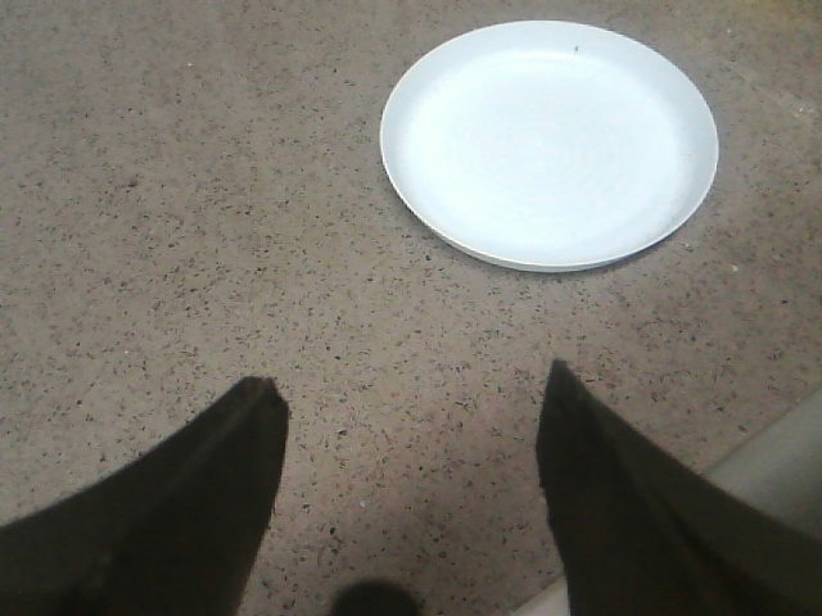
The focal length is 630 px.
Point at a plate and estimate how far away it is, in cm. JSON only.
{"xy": [552, 146], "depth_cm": 36.5}
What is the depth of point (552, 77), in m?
0.395
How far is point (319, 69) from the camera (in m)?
0.418
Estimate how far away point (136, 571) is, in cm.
7.0
